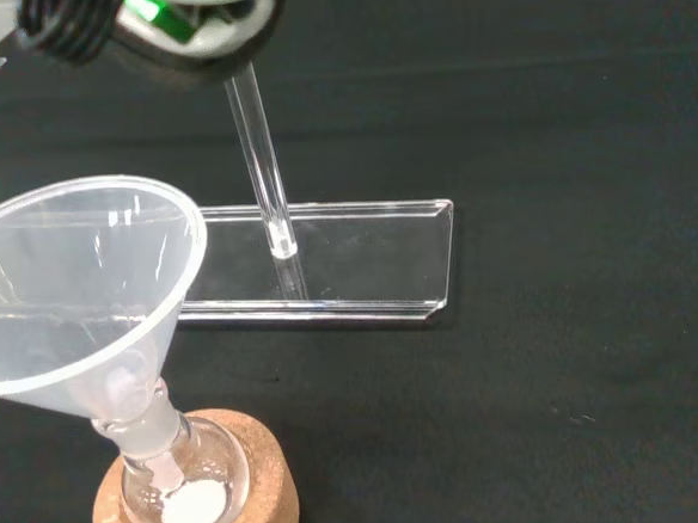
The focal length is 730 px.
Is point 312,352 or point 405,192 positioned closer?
point 312,352

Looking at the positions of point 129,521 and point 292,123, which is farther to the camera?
point 292,123

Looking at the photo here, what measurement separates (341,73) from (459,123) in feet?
0.468

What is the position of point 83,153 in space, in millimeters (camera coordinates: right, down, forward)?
(-213, -87, 591)

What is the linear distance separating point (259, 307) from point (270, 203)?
6.0 cm

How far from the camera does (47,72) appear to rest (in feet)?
2.400

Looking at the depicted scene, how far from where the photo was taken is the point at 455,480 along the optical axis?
0.314 meters

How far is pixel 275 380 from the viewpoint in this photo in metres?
0.374

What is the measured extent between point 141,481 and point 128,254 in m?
0.085

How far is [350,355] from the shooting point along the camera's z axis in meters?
0.380

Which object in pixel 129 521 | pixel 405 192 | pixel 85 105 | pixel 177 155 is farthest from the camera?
pixel 85 105

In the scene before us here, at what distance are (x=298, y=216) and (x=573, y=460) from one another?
23.7 centimetres

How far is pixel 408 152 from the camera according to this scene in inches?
20.47

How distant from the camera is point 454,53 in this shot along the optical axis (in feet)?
2.065

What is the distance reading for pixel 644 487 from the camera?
0.981 ft

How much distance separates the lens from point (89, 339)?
25.3 centimetres

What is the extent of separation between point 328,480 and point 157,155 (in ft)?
1.099

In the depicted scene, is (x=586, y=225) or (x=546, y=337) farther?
(x=586, y=225)

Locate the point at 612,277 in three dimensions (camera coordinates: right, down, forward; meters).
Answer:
(0.141, 0.009, 0.394)

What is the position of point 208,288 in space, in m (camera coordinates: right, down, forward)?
(-0.084, 0.016, 0.435)

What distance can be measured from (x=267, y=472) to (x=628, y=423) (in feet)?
0.522

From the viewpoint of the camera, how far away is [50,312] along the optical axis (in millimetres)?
251

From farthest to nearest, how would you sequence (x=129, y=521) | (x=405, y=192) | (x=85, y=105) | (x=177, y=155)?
1. (x=85, y=105)
2. (x=177, y=155)
3. (x=405, y=192)
4. (x=129, y=521)
